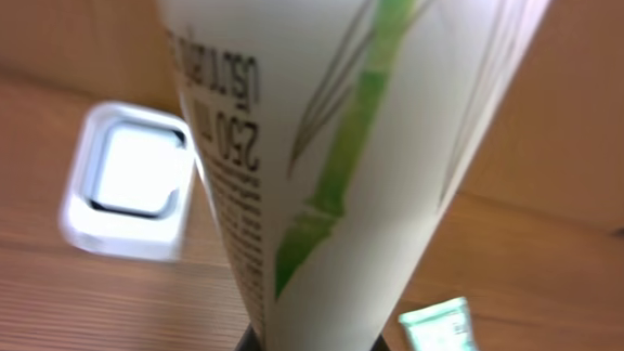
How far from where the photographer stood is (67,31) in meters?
0.312

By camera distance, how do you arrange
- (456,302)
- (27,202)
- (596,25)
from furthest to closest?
(456,302) > (27,202) > (596,25)

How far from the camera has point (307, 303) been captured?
2.45 inches

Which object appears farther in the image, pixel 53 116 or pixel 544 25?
pixel 53 116

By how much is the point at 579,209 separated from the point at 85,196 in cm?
65.0

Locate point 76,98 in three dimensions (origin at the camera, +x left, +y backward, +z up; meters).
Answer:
(0.258, -0.382, 0.085)

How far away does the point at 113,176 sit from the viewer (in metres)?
0.293

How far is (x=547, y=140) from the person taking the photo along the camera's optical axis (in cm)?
39.5

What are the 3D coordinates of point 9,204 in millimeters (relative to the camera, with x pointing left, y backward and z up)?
(281, -322, -27)

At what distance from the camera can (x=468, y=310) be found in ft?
1.434

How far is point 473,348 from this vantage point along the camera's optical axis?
418mm

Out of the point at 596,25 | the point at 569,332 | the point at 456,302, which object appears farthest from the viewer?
the point at 569,332

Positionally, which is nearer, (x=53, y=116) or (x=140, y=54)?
(x=140, y=54)

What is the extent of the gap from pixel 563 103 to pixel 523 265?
0.844 feet

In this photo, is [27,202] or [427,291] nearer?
[27,202]

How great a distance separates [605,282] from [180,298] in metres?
0.616

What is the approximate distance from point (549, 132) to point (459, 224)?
6.49 inches

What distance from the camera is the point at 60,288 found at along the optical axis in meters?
0.309

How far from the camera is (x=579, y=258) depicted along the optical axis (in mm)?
540

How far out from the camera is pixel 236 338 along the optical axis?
1.113ft

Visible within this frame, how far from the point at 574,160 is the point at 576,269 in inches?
8.12

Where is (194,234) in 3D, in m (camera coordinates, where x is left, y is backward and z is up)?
(0.123, -0.366, -0.062)

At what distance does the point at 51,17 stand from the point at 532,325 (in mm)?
635
